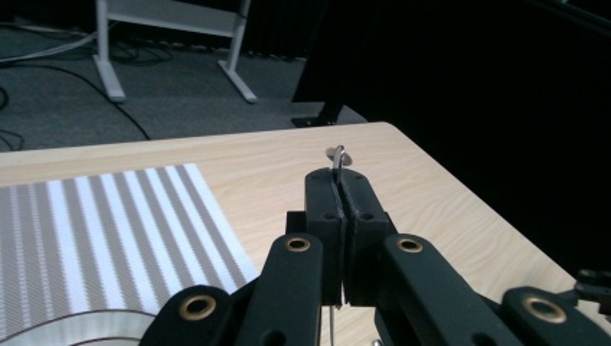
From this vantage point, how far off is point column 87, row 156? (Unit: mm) 351 millimetres
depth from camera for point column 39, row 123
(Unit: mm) 1236 millimetres
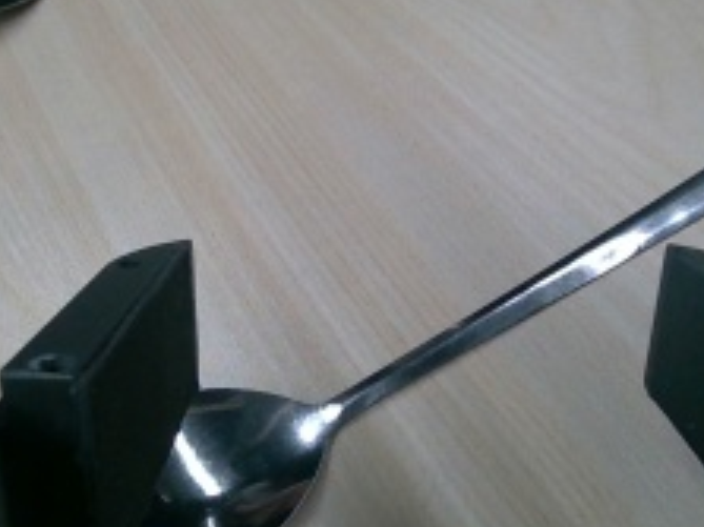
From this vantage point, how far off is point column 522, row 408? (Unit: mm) 139 millimetres
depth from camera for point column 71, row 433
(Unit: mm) 65 millimetres
